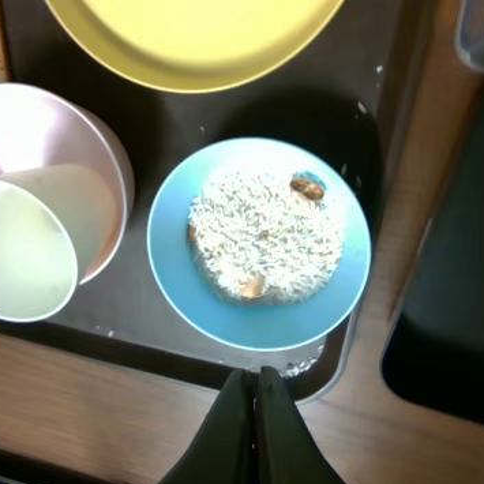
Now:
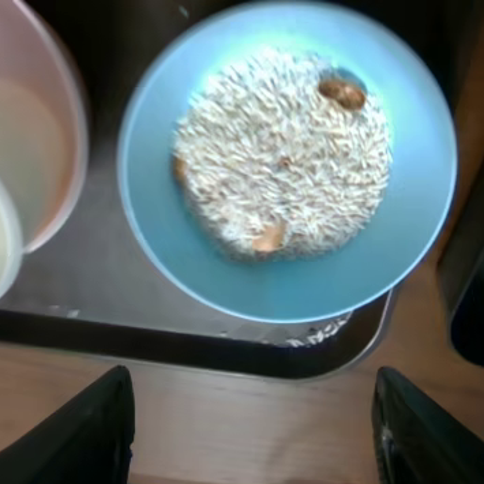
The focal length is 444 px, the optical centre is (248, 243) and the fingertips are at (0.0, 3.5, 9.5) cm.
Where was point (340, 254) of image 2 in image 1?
[305, 303]
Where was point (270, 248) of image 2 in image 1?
[252, 295]
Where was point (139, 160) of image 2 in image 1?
[160, 227]
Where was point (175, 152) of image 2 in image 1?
[189, 221]
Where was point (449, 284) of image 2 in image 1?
[388, 333]
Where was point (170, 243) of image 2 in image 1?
[181, 285]
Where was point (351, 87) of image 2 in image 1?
[314, 184]
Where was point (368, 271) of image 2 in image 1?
[319, 318]
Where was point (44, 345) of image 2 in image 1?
[87, 355]
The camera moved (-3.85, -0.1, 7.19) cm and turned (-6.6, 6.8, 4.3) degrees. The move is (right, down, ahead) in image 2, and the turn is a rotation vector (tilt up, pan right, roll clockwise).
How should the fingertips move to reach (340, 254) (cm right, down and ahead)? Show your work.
Match in image 1: (305, 303)
Lens distortion: small
With the camera's turn undone = (305, 303) rotated by (6.6, -6.8, -4.3) degrees = (254, 249)
Parallax in x = 254 - 340 = -86 px
Pixels from centre = 254 - 248 = 6 px
Depth = (focal length × move right - pixels from centre × move ahead) / parallax = (444 × (-3.85) - 6 × 7.19) / (-86) = (-1709.4 - 43.14) / (-86) = -1752.54 / (-86) = 20.4 cm
Right of the camera = (x - centre x) × depth / focal length = (340 - 248) × 20.4 / 444 = 4.2 cm
Down from the camera = (y - centre y) × depth / focal length = (254 - 243) × 20.4 / 444 = 0.5 cm
From the fingertips = (right, down, depth) - fingertips = (4.2, 0.5, 20.4) - (0.0, 3.5, 9.5) = (4.2, -3.0, 10.9) cm
Between the fingers? no
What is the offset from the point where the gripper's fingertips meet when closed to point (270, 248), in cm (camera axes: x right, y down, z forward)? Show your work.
Match in image 1: (252, 295)
Lens distortion: small
With the camera's turn undone = (252, 295) rotated by (6.6, -6.8, -4.3) degrees = (201, 245)
Parallax in x = 201 - 270 = -69 px
Pixels from centre = 201 - 248 = -47 px
Depth = (focal length × move right - pixels from centre × move ahead) / parallax = (444 × (-3.85) - (-47) × 7.19) / (-69) = (-1709.4 - (-337.93)) / (-69) = -1371.47 / (-69) = 19.9 cm
Right of the camera = (x - centre x) × depth / focal length = (270 - 248) × 19.9 / 444 = 1.0 cm
Down from the camera = (y - centre y) × depth / focal length = (248 - 243) × 19.9 / 444 = 0.2 cm
From the fingertips = (right, down, depth) - fingertips = (1.0, 0.2, 19.9) - (0.0, 3.5, 9.5) = (1.0, -3.3, 10.4) cm
Between the fingers? no
